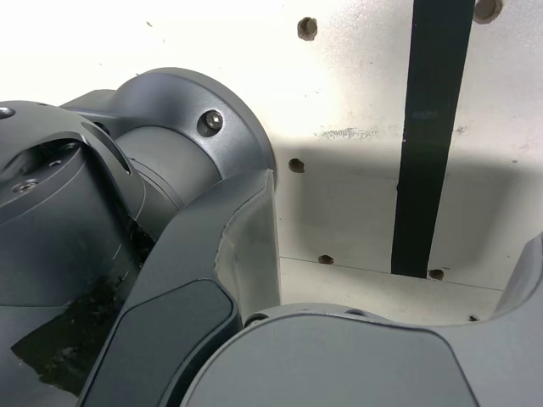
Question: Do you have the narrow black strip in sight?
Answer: yes

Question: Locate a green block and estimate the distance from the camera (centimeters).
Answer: This photo doesn't show any green block.

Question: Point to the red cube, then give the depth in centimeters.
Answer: The camera can't see the red cube from here.

